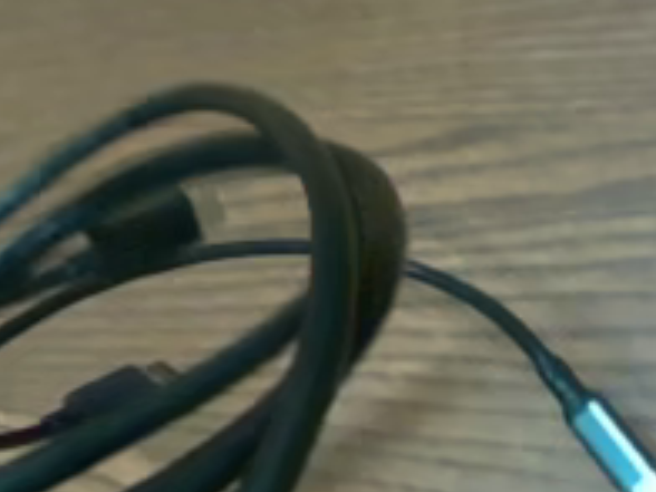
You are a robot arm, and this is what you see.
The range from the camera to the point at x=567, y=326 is 30.6 centimeters.
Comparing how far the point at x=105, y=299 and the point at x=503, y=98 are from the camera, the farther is the point at x=105, y=299.
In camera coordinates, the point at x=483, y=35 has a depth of 36.0 centimeters.
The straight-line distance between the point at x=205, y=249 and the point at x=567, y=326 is 12.9 centimeters.
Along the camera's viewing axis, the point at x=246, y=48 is 41.6 centimeters out.
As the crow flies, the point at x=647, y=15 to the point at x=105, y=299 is 20.5 centimeters.
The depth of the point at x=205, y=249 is 37.6 centimeters.
